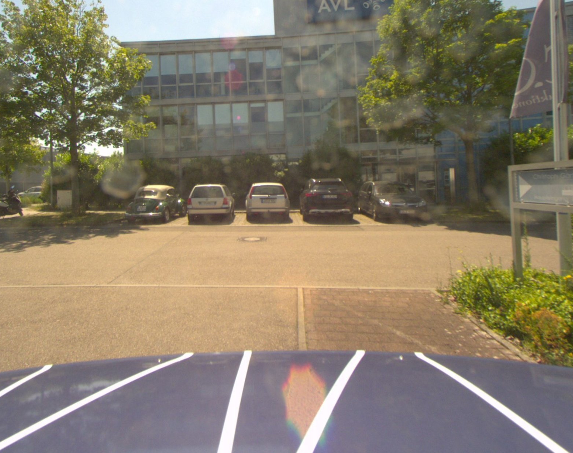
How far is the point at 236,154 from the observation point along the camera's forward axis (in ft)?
71.1

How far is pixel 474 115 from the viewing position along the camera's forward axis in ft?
40.0

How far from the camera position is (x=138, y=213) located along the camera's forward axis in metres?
11.9

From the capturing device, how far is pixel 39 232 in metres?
10.6

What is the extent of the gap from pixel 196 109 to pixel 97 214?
9693mm

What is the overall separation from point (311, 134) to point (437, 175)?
860cm

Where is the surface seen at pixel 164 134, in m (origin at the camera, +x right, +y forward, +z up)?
(-8.33, 21.24, 6.22)

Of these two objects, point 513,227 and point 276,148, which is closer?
point 513,227

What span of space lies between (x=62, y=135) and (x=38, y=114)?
1.72 metres

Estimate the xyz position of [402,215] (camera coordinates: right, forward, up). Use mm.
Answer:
(3922, 12088, 440)

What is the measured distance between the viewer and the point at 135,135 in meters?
14.6

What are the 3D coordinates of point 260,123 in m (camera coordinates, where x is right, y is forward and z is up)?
(-2.24, 26.79, 8.55)

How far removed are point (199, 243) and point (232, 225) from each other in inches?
135

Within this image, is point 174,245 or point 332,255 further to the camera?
point 174,245

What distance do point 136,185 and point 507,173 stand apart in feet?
64.3

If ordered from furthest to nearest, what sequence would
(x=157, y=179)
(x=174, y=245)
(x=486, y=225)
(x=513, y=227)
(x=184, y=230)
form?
(x=157, y=179)
(x=486, y=225)
(x=184, y=230)
(x=174, y=245)
(x=513, y=227)

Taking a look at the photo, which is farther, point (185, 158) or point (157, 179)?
point (185, 158)

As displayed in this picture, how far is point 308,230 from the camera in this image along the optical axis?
11.6 metres

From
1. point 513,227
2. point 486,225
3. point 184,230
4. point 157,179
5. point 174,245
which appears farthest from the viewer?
point 157,179

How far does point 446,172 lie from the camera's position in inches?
755

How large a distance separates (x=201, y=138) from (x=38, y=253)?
50.3ft

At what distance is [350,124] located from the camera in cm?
2661

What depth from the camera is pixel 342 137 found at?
23415 mm
